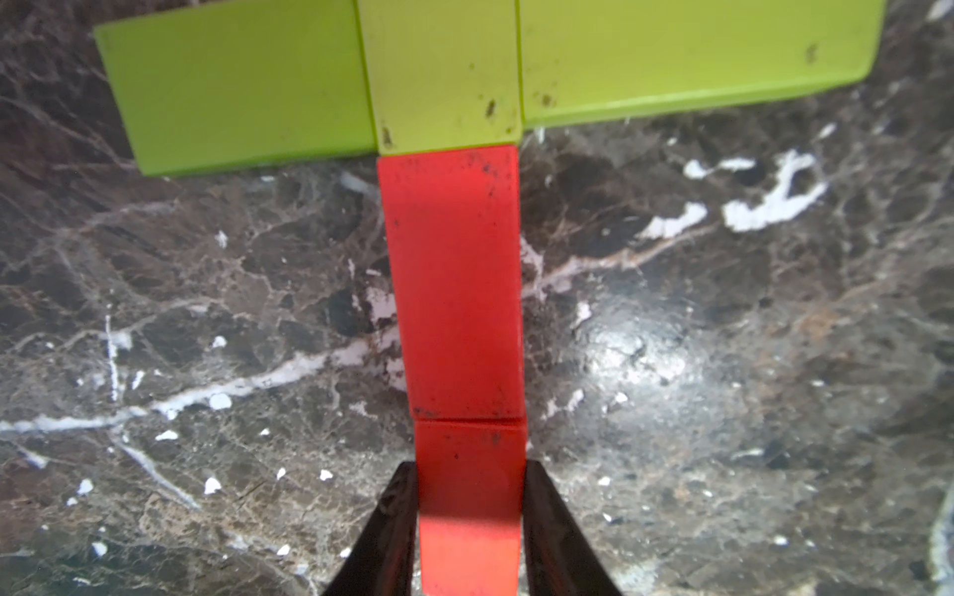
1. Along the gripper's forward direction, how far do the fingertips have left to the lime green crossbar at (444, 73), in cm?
Approx. 1.2 cm.
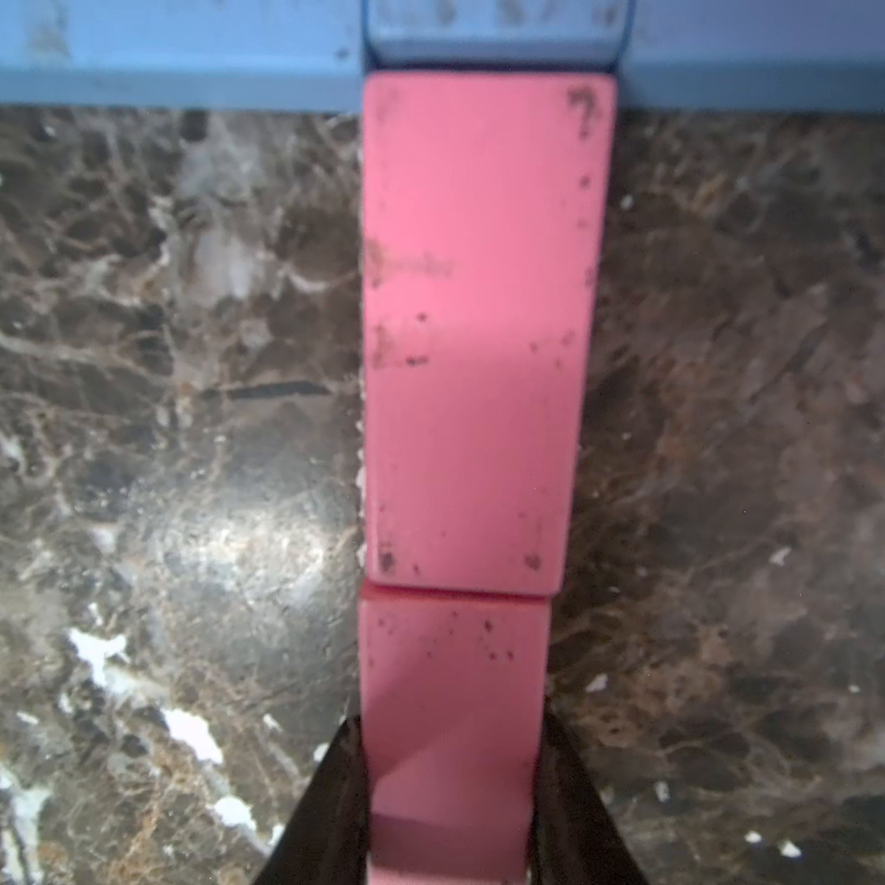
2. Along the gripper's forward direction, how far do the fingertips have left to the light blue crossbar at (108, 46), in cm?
Approx. 0.7 cm.
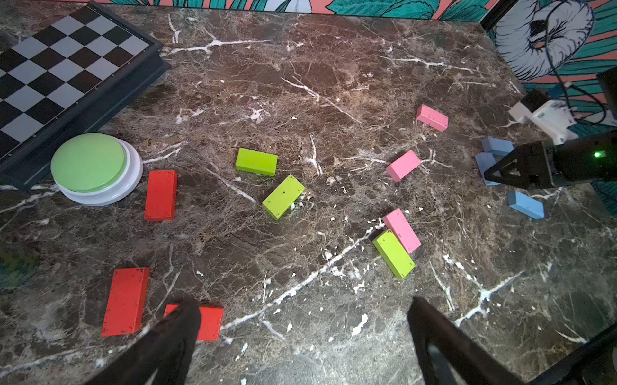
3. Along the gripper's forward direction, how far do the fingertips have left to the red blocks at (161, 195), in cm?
Approx. 17.8 cm.
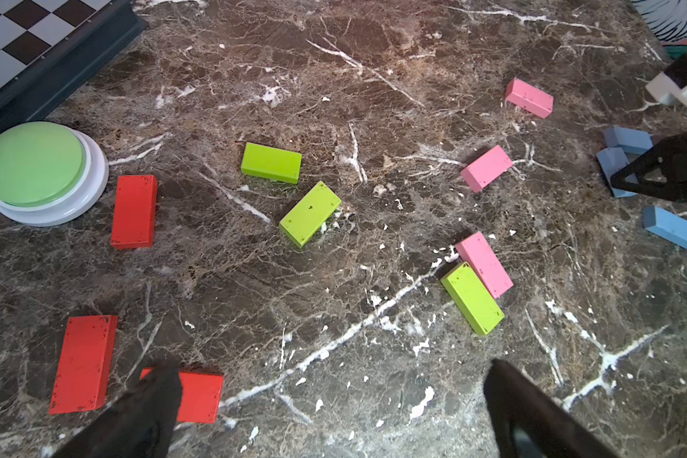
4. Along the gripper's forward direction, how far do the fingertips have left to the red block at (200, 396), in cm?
Approx. 9.0 cm.
